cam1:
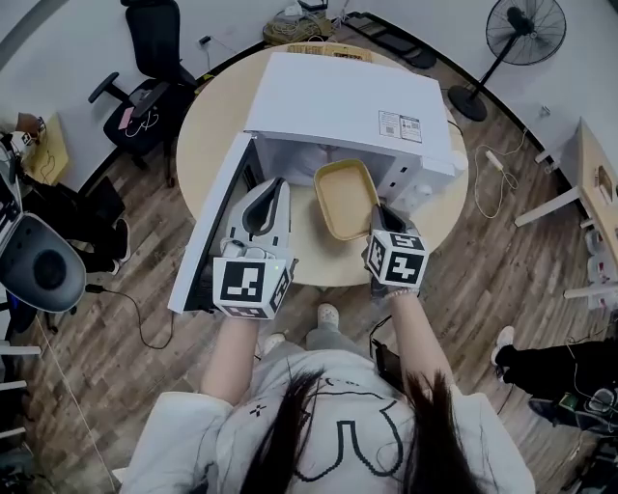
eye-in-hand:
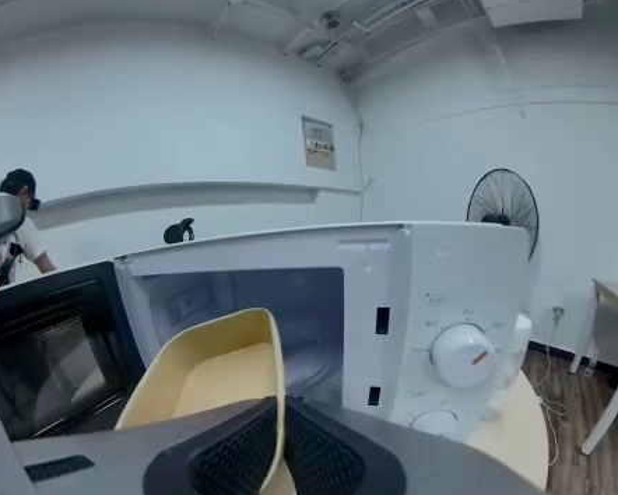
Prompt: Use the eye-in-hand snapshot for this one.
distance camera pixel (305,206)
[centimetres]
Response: 227 centimetres

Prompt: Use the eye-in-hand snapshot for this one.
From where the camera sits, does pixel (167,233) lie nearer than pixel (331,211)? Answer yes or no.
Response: yes

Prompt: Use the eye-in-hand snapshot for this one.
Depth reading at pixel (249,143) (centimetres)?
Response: 171 centimetres

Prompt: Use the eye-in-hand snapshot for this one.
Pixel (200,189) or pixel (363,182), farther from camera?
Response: pixel (363,182)

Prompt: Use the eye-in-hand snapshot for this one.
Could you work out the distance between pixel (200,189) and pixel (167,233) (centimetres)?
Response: 49 centimetres

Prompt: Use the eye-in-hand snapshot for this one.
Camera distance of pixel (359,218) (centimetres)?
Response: 271 centimetres

